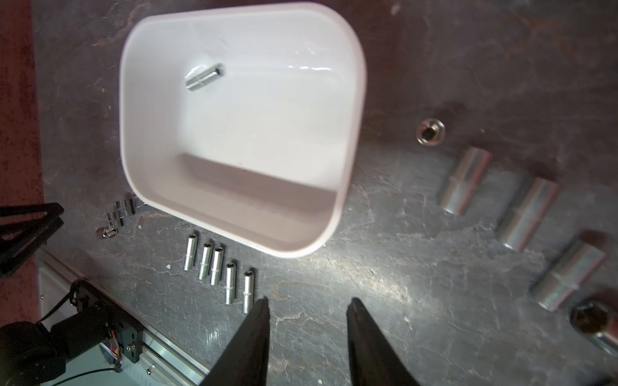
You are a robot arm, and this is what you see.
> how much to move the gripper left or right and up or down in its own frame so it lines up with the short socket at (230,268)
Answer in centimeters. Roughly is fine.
Left 9 cm; down 11 cm.
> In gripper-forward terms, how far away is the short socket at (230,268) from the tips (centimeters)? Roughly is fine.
Approximately 13 cm.
